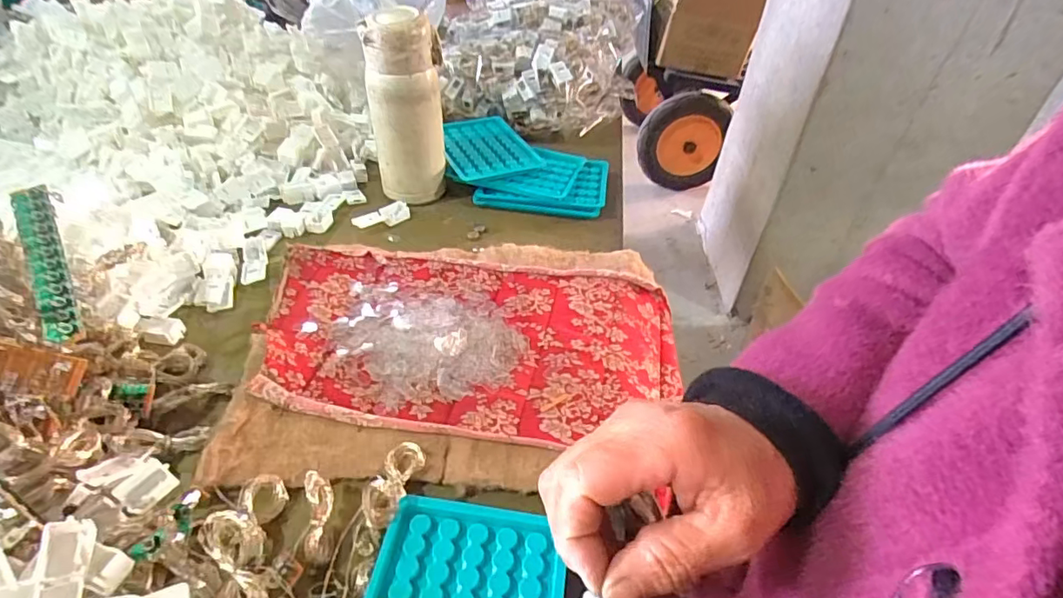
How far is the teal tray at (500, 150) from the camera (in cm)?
61.2
